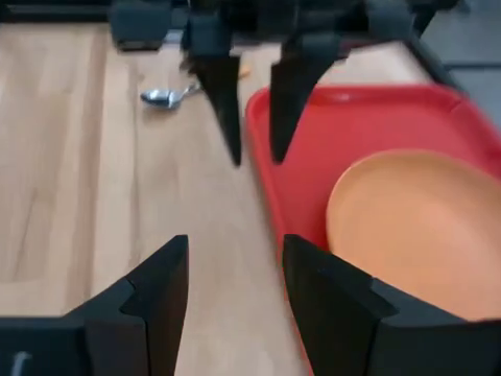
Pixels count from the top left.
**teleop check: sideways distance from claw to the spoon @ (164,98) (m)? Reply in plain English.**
The sideways correction needed to align the end effector with the spoon @ (164,98) is 0.062 meters to the left.

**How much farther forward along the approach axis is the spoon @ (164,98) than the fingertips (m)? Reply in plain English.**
Along the tool axis, the spoon @ (164,98) sits beyond the tool tip by 0.375 meters.

